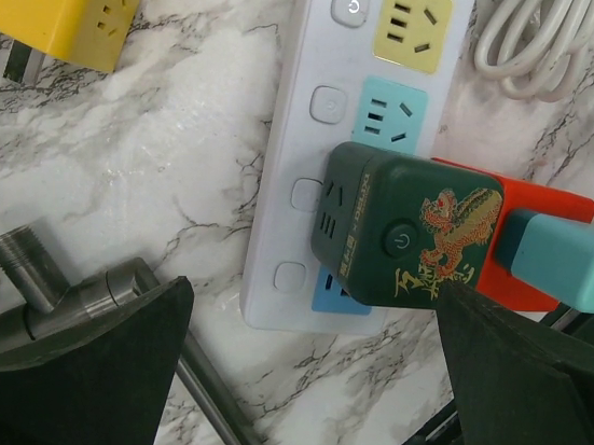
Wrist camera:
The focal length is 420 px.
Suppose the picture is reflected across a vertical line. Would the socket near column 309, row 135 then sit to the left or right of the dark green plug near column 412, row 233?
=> right
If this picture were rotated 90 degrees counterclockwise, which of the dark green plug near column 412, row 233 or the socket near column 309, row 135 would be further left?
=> the socket
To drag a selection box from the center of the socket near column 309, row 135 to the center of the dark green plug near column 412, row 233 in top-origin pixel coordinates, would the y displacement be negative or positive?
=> positive
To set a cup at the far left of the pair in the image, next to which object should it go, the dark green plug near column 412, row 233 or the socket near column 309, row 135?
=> the socket
